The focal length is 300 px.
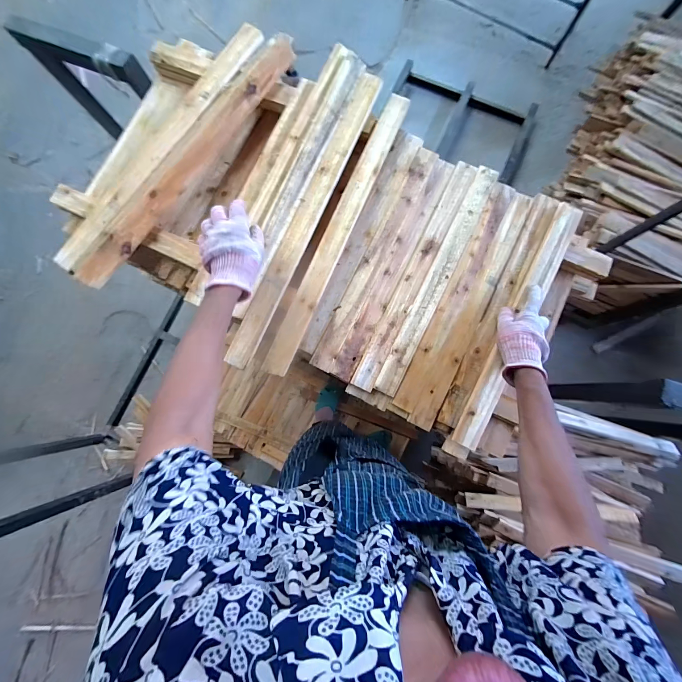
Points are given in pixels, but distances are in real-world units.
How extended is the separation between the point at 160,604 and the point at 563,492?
1.395 ft

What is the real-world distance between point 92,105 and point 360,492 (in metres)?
1.561

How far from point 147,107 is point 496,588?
101.6 cm

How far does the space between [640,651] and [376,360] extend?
416 mm

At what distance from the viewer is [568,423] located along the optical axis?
1.048m

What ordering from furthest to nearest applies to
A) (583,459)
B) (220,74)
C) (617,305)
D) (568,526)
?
(617,305) > (583,459) > (220,74) > (568,526)

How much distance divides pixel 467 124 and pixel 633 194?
4.122 ft

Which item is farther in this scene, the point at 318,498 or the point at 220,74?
the point at 220,74

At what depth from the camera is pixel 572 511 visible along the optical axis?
352 millimetres

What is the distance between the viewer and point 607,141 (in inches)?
60.68

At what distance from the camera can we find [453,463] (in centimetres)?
112.8

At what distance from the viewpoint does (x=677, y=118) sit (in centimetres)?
146.6

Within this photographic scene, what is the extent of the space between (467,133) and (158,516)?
8.835 feet

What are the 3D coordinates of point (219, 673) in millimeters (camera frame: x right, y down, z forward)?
(-62, 171, 152)

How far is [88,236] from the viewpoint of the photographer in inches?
22.52

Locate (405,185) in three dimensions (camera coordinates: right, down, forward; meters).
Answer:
(0.130, -0.315, 0.597)

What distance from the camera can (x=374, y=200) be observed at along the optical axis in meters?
0.595

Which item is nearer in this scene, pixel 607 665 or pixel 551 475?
pixel 607 665

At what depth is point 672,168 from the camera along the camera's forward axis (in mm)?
1509

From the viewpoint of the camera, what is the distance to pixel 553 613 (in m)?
0.242

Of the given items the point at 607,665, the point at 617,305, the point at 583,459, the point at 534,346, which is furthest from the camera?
the point at 617,305

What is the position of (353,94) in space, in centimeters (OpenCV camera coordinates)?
(2.4, -48.3, 58.0)

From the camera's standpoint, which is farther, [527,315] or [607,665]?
[527,315]
